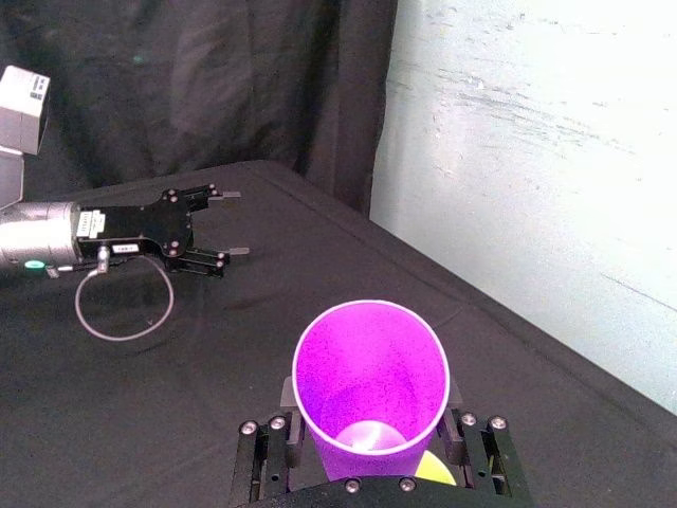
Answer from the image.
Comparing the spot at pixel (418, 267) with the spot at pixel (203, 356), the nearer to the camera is the spot at pixel (203, 356).
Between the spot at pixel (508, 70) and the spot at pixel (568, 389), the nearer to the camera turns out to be the spot at pixel (568, 389).
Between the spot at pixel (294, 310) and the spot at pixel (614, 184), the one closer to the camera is the spot at pixel (294, 310).
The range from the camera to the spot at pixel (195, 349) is 42 cm.
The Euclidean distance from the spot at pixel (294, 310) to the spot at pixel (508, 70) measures 54 cm.
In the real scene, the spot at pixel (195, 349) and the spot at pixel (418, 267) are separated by 30 cm, point to point.
